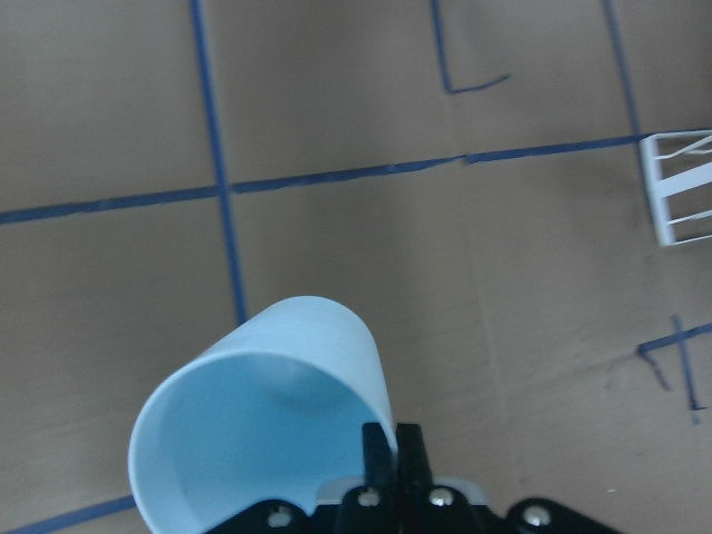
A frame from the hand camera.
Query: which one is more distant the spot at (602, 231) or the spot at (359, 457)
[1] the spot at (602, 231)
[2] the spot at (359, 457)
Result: 1
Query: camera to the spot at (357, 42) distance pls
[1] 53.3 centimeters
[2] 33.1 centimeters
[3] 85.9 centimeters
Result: 1
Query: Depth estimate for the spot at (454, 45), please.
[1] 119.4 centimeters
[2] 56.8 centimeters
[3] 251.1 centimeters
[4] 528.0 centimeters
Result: 2
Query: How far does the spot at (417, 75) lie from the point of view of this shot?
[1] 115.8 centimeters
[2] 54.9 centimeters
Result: 2
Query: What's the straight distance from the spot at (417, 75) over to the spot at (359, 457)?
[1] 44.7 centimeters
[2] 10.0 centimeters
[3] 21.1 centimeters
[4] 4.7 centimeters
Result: 1
